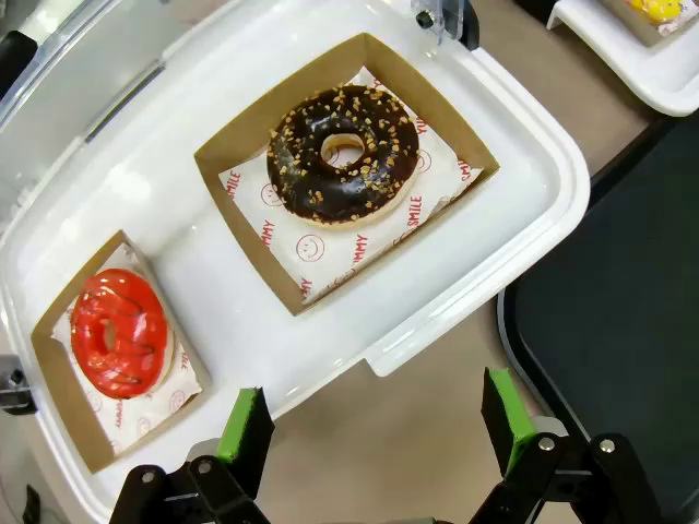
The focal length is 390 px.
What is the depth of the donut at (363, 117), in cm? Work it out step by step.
True size ≈ 8.8 cm
Edges: (270, 177), (416, 135)
Size in the image = sqrt((416 - 270)^2 + (177 - 135)^2) = 152 px
Depth = focal length * true size / size in the image = 390 * 8.8 / 152 = 22.6 cm
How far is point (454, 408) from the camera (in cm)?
22.9
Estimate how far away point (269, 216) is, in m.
0.249
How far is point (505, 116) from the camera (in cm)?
22.1
